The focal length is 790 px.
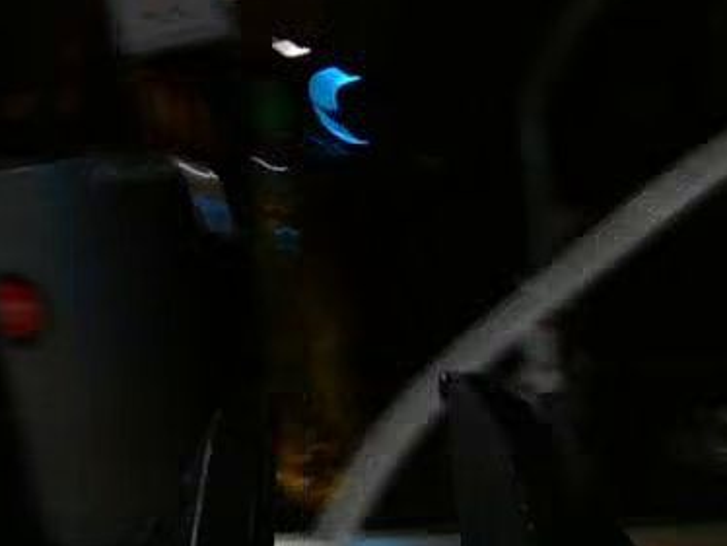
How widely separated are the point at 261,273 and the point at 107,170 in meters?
0.12

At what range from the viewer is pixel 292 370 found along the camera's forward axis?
498 millimetres

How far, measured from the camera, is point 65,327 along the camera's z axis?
446 mm

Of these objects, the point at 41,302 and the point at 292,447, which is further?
the point at 292,447

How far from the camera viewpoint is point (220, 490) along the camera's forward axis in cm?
7.8

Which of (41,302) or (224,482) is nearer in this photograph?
(224,482)

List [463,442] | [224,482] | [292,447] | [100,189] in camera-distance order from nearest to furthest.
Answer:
[224,482], [463,442], [100,189], [292,447]

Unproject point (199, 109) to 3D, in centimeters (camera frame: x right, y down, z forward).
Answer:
(-11.9, -11.8, 55.9)

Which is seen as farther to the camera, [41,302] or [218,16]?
[218,16]

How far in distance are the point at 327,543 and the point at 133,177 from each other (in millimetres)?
227

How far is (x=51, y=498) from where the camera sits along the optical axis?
474 mm

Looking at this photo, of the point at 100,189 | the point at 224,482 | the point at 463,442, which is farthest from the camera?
the point at 100,189

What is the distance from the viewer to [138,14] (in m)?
0.55

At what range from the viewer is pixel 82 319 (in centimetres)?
44.6

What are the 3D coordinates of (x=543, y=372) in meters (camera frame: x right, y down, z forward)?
(0.102, 0.057, 0.461)

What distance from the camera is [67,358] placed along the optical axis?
44.9 centimetres

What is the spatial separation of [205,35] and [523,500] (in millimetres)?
519

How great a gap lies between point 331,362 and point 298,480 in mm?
84

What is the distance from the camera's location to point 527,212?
0.48 meters

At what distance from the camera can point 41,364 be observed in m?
0.45

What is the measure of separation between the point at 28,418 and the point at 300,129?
24.8 centimetres

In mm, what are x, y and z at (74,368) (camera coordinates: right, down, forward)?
(-171, 56, 450)
